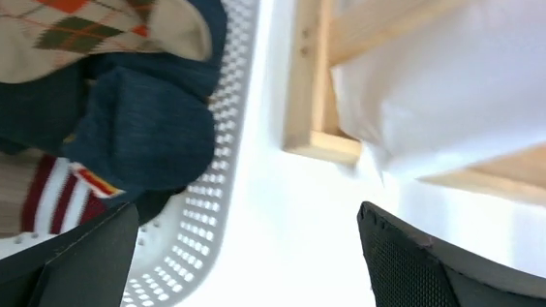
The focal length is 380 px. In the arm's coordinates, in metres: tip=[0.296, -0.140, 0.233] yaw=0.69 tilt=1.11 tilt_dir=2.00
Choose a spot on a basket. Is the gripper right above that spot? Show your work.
Basket: pixel (179, 245)
Where the gripper would land: (136, 223)
Offset right in the picture ≈ 0.033 m
Offset up in the picture ≈ -0.020 m
Picture right, in the arm's axes = (cos(yaw), sin(yaw)) = (cos(0.69), sin(0.69)) = (0.771, 0.637)
Picture up, in the arm's axes = (-sin(yaw), cos(yaw)) = (-0.637, 0.771)
Move = offset right × picture right + offset up × picture up = 0.033 × (0.771, 0.637) + (-0.020) × (-0.637, 0.771) = (0.038, 0.006) m
Goal = tip + move = (0.296, -0.140) + (0.038, 0.006) = (0.334, -0.134) m
Distance to move = √(0.038² + 0.006²) = 0.038 m
Lined up (within 0.02 m)? 0.038 ≥ 0.02, so no
